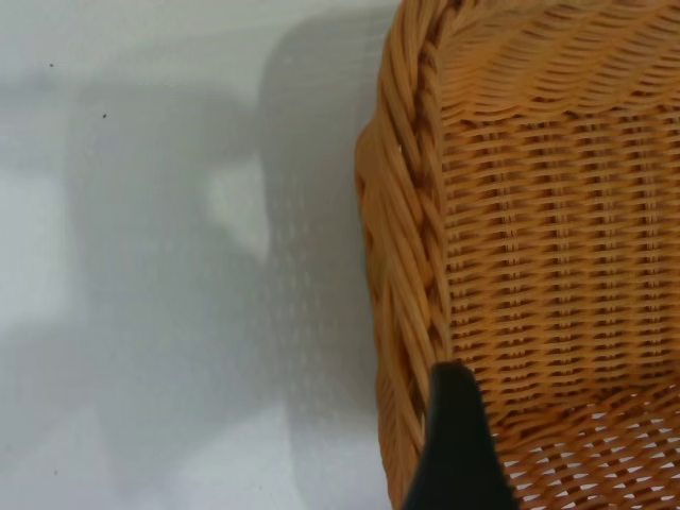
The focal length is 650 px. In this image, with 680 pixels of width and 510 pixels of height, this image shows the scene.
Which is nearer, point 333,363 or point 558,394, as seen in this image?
point 333,363

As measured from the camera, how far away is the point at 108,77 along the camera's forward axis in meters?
0.221

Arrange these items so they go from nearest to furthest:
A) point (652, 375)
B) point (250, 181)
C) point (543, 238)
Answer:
point (250, 181) → point (543, 238) → point (652, 375)

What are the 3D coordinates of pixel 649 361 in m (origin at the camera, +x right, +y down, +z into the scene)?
(0.133, 0.044, 0.288)

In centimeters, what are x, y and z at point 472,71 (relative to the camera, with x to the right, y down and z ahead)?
(4.2, -6.5, 22.1)

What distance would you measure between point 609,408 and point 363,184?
0.135 metres

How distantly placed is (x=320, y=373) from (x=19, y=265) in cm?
11.4

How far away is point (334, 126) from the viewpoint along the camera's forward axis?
0.248 m

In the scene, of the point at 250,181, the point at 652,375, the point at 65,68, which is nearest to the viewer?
the point at 65,68

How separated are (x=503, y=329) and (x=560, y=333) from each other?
0.084ft

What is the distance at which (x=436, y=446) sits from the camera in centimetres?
9.5

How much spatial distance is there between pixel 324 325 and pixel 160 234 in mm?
71

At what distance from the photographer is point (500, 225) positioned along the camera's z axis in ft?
0.843

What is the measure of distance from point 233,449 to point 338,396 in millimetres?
45

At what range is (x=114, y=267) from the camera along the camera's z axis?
0.227m

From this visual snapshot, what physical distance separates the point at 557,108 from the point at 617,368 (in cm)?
11.6

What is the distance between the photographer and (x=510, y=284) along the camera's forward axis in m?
0.260

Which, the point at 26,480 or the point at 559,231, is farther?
the point at 559,231

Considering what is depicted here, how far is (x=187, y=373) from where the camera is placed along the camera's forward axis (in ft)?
0.785

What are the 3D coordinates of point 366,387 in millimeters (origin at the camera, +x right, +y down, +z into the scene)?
(8, 51, 263)

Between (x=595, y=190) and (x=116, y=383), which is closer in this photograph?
(x=116, y=383)

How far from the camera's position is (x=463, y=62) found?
20.8cm

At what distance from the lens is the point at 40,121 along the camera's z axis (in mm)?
216
